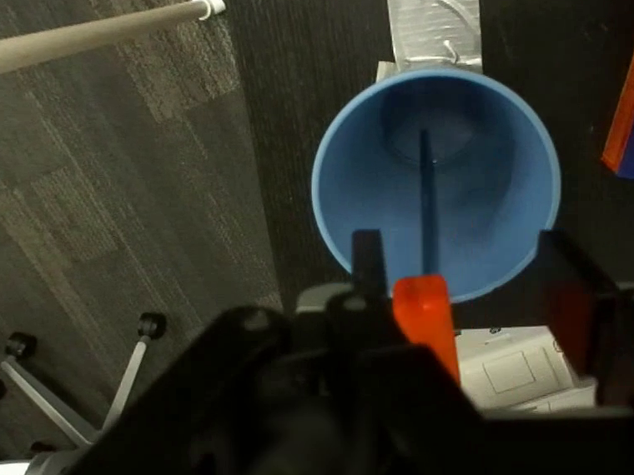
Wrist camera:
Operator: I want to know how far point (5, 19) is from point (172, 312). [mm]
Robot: 622 millimetres
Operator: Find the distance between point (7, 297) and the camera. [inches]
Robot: 54.8 inches
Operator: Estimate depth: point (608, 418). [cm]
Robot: 8.8 centimetres
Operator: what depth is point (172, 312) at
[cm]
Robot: 132.8 centimetres
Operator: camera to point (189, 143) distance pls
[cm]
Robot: 117.0 centimetres
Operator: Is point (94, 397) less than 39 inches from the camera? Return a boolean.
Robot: false
